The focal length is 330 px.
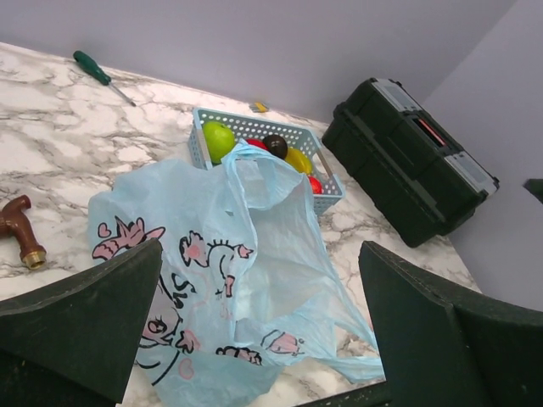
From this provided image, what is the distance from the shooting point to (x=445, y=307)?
78 millimetres

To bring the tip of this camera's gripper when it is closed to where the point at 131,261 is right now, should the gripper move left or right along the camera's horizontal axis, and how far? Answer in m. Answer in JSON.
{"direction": "left", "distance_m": 0.045}

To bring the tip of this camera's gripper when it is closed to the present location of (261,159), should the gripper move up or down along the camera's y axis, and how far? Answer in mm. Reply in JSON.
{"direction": "up", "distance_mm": 78}

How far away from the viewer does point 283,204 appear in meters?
0.534

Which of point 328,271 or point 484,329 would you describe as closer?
point 484,329

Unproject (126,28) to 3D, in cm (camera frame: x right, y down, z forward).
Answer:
(-30.4, -37.1, 68.0)

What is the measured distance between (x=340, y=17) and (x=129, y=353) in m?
0.862

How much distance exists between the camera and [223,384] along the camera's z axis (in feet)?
1.303

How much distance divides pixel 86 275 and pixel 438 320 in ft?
0.326

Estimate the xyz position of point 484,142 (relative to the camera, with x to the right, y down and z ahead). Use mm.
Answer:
(586, -179, 912)

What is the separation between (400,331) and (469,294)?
2.6cm

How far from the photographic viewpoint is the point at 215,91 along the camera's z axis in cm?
85.4

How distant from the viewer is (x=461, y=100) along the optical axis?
0.973 m

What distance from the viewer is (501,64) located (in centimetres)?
88.7

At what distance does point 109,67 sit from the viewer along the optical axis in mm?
729

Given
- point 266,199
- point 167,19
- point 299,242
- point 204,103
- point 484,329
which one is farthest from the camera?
point 204,103

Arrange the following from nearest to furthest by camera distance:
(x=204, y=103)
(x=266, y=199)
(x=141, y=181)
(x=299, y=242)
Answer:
(x=141, y=181)
(x=266, y=199)
(x=299, y=242)
(x=204, y=103)

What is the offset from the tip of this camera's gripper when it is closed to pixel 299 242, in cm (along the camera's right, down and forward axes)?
(4.6, 3.7, 37.4)

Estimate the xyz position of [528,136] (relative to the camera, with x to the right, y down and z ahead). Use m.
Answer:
(0.640, -0.178, 0.826)

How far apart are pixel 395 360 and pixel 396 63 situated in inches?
39.06

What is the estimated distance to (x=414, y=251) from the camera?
832mm

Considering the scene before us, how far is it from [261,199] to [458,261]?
70.3 cm

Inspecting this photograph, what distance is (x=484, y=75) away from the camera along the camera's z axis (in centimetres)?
92.3

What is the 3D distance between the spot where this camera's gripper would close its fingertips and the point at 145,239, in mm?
247

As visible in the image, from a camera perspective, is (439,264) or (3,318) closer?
(3,318)

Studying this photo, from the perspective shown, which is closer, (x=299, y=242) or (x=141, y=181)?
(x=141, y=181)

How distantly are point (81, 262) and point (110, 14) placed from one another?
50.4 centimetres
